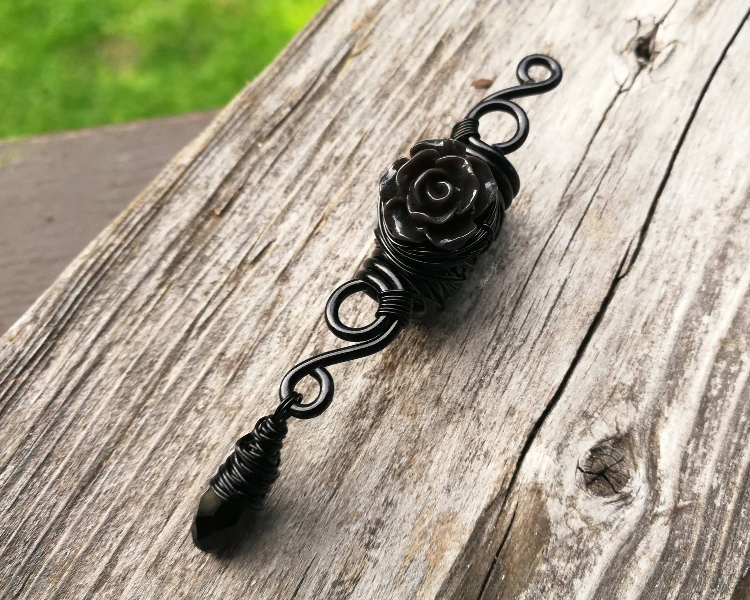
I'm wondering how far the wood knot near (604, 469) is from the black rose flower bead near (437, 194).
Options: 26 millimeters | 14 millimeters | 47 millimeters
47 millimeters
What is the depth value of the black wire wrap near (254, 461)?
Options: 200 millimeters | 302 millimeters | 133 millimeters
133 millimeters
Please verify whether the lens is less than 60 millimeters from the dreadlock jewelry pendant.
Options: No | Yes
No
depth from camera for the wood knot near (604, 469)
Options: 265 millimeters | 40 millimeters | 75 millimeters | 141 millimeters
141 millimeters
